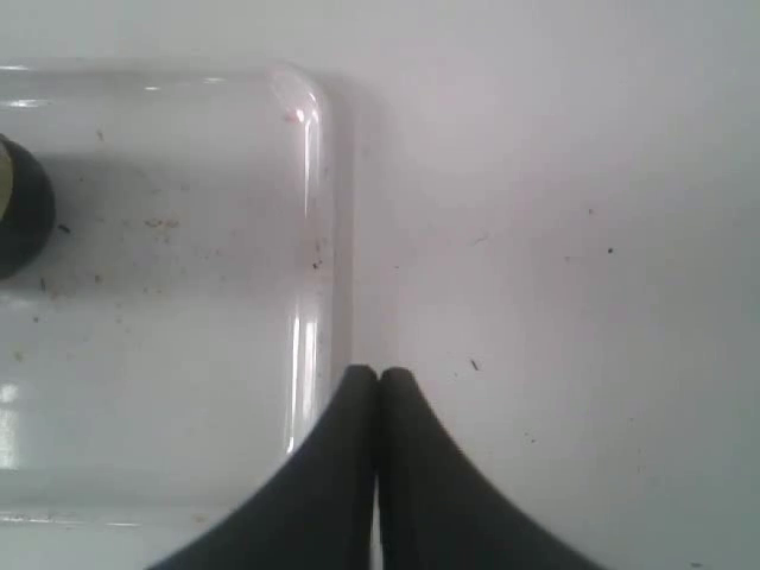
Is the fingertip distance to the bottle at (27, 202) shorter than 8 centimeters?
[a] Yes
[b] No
b
